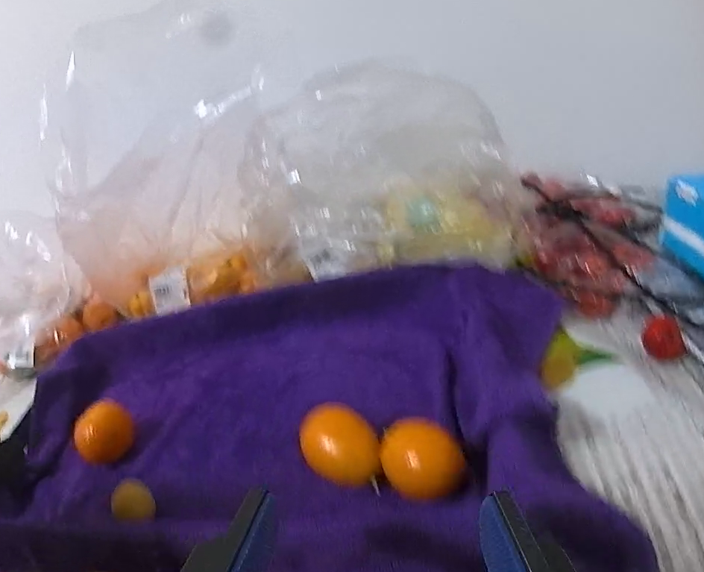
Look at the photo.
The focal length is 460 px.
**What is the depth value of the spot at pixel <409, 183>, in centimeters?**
29.1cm.

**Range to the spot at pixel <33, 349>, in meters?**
0.389m.

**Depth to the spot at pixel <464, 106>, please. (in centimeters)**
22.2cm.

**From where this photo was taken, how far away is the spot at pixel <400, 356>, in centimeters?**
27.5cm.

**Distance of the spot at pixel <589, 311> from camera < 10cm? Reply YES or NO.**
NO.

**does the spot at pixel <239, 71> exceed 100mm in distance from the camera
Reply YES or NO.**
YES.

